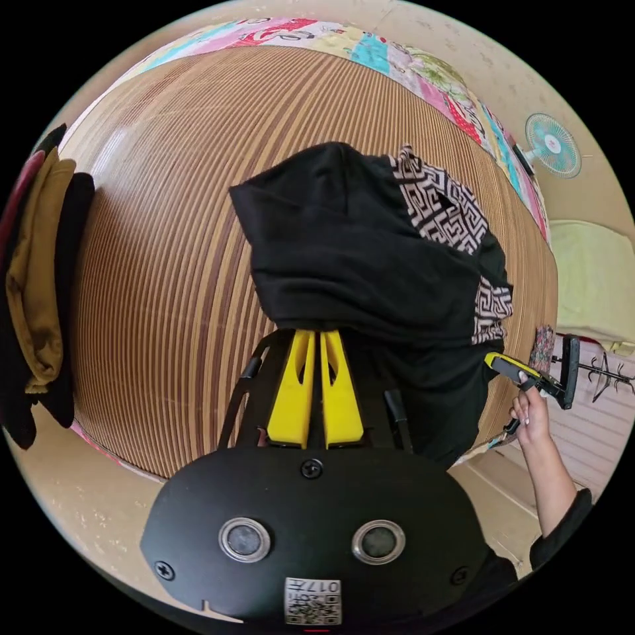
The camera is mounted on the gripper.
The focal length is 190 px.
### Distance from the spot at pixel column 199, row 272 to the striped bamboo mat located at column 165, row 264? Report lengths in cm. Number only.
4.6

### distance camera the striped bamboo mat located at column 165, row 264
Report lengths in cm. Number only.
15.9

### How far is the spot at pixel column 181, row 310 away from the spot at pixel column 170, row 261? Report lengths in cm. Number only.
5.7

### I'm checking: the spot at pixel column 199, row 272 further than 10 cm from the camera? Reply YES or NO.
YES.

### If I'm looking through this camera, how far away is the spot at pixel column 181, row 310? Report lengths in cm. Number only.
16.8

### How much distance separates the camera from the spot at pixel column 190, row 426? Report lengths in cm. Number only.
17.5

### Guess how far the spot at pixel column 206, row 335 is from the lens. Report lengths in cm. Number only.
17.5

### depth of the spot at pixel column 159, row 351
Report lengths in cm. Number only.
16.3

